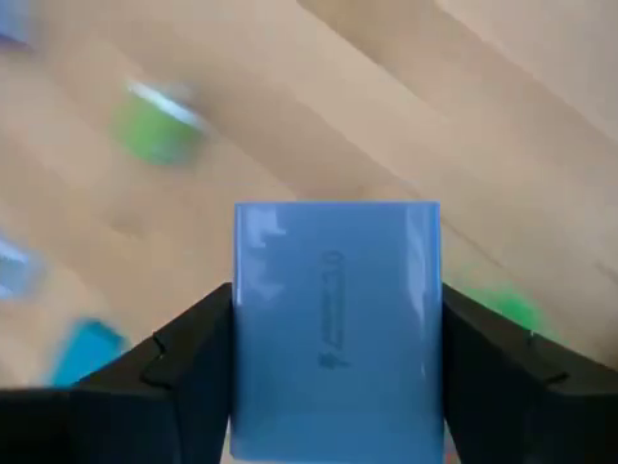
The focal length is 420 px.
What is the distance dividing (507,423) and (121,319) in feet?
0.898

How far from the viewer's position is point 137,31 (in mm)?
271

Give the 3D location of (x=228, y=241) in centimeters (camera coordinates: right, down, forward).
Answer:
(-5.3, 0.6, 27.3)

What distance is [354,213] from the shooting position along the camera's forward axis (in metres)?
0.088

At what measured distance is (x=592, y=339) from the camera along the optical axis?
25.2cm

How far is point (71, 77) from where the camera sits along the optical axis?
0.279 meters

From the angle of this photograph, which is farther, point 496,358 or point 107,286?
point 107,286

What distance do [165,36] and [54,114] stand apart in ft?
0.311

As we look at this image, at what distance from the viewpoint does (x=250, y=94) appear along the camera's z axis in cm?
26.5

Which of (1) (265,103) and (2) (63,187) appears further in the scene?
(2) (63,187)

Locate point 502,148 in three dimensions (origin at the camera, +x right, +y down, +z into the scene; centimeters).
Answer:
(11.4, -4.9, 25.0)

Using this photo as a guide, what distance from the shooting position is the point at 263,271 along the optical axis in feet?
0.288

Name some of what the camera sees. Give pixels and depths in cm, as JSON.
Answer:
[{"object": "pale-blue flat rectangular block", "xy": [337, 328], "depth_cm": 8.6}]

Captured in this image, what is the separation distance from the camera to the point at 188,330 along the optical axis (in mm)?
76

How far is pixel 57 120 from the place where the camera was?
0.925ft

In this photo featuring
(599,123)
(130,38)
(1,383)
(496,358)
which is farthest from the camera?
(1,383)

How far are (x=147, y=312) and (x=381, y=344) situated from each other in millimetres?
238

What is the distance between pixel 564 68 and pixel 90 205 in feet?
1.015
